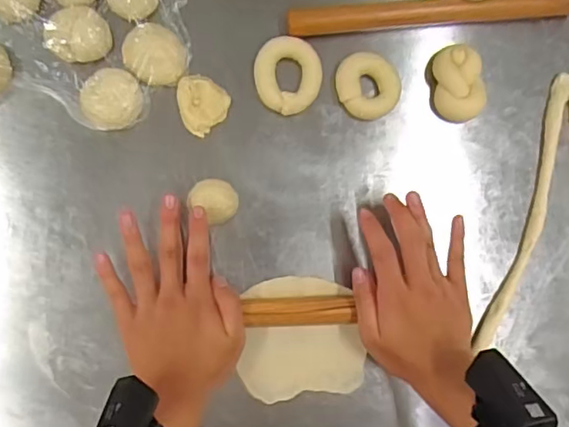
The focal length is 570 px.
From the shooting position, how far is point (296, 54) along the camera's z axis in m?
0.56

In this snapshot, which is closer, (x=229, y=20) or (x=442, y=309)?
(x=442, y=309)

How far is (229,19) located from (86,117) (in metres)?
0.17

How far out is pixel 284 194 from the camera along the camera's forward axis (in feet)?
1.84

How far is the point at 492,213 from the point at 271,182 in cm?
23.5

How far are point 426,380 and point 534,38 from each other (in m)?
0.37

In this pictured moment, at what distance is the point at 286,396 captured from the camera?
549 millimetres

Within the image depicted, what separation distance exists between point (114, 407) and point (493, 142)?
0.44 m

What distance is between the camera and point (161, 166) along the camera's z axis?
55.6 cm

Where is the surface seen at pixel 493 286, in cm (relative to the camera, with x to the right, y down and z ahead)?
(21.5, 7.5, 58.0)

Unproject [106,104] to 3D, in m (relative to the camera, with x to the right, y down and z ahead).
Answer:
(-0.165, -0.101, 0.526)

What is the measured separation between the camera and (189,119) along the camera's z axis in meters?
0.55

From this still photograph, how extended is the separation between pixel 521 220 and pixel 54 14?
50.0 centimetres

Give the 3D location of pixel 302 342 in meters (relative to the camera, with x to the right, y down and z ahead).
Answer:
(0.017, 0.127, 0.555)

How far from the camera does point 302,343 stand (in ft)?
1.82

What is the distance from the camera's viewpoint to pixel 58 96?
21.53 inches

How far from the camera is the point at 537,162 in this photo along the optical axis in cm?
58.4

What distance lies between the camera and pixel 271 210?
55.9 cm

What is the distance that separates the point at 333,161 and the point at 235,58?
14.1 centimetres

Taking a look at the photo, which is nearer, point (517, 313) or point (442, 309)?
point (442, 309)
